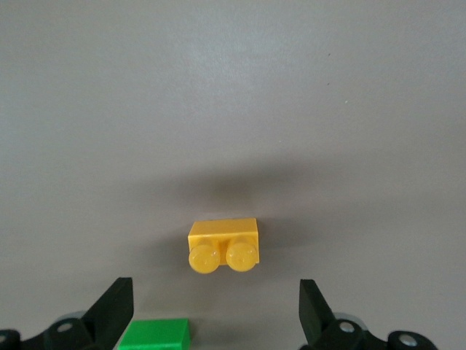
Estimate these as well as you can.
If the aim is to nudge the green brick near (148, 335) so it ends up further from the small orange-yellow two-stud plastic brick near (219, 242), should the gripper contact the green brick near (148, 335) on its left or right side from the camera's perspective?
right
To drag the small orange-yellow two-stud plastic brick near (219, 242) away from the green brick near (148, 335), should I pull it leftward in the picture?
no
